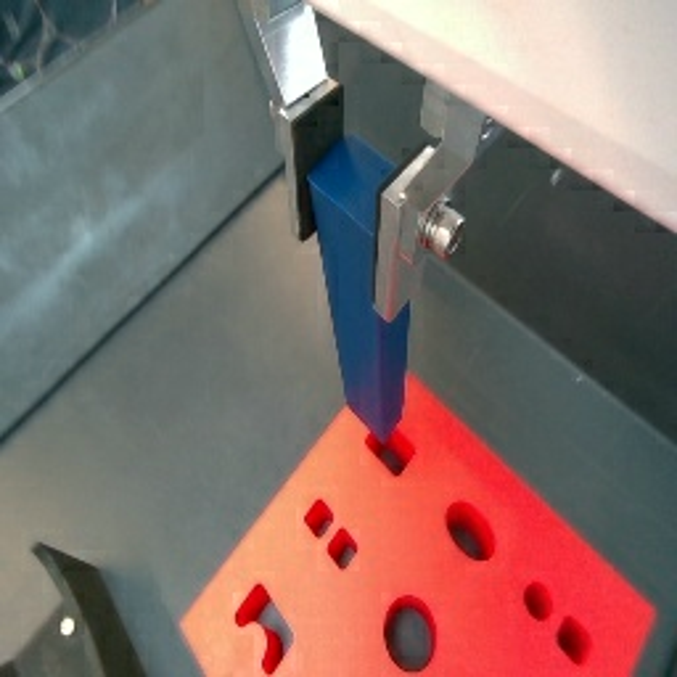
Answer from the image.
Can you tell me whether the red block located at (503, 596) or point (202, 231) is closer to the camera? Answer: It's the red block located at (503, 596).
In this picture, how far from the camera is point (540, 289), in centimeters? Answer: It's about 38.1 centimeters away.
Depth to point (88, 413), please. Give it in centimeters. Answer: Depth: 43.8 centimeters.
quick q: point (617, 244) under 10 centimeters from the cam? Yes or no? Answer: no
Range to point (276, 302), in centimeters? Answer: Maybe 46.8 centimeters.
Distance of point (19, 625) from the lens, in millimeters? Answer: It's 357 millimeters away.
